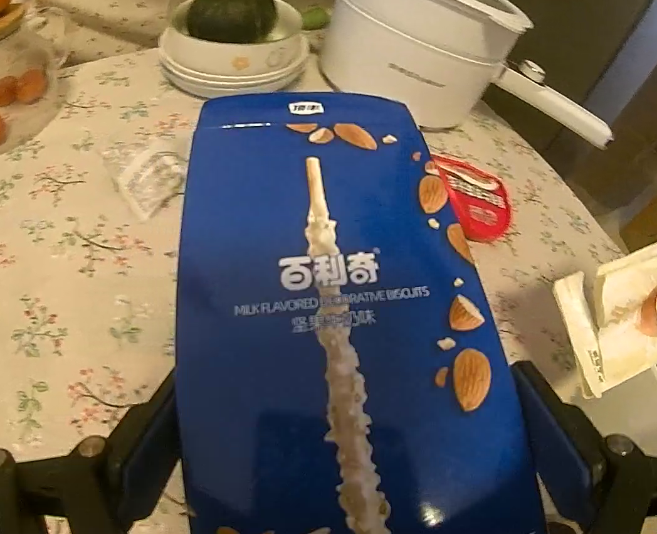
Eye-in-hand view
Of the spot at (367,367) and the spot at (202,118), is the latter farther from the camera? True or false?
true

Is the spot at (123,208) farther from the camera than the spot at (230,420), or is it the other way around? Answer in a sentence.
Of the spot at (123,208) and the spot at (230,420), the more remote from the camera is the spot at (123,208).

Find the depth of the spot at (587,189). Answer in a sentence.
Relative to the camera, the spot at (587,189) sits at a depth of 696 millimeters.

Camera distance of the spot at (573,80)? Answer in a sentence.
Measured from the camera, the spot at (573,80) is 505 millimeters away.

Compute the depth of the spot at (420,96) in camera coordinates. Answer in a sentence.
The distance from the camera to the spot at (420,96) is 387 millimeters.

